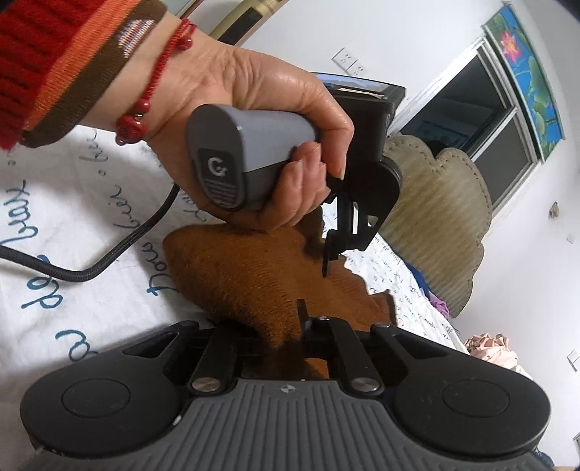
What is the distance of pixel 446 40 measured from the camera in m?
0.972

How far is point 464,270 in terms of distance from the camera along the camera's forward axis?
177.5 cm

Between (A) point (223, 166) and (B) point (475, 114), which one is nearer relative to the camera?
(A) point (223, 166)

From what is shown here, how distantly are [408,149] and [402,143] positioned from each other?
5.1cm

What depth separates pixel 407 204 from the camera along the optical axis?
4.664ft

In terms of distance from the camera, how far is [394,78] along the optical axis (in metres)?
1.105

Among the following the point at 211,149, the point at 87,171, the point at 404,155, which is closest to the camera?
the point at 211,149

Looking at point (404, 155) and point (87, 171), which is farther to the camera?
point (404, 155)

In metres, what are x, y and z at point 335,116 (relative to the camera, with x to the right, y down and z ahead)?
(0.025, -0.066, 0.128)

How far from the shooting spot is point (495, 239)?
1686 mm

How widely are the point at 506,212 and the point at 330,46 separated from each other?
5.658ft

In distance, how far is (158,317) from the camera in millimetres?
113

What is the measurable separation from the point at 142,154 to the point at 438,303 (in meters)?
1.346

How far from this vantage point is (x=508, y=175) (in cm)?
144.7

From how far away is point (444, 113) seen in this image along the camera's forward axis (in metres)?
1.281

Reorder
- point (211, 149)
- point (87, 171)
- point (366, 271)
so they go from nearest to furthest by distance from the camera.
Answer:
1. point (211, 149)
2. point (87, 171)
3. point (366, 271)

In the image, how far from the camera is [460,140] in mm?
1372

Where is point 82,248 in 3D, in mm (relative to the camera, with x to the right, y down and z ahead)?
(-101, 3, 106)

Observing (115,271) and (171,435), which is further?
(115,271)

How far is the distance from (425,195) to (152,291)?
157.3 cm

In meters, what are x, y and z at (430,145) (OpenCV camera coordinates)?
(0.854, -0.579, 1.373)

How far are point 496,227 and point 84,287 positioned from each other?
2302mm

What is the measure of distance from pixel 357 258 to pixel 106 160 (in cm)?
44.2
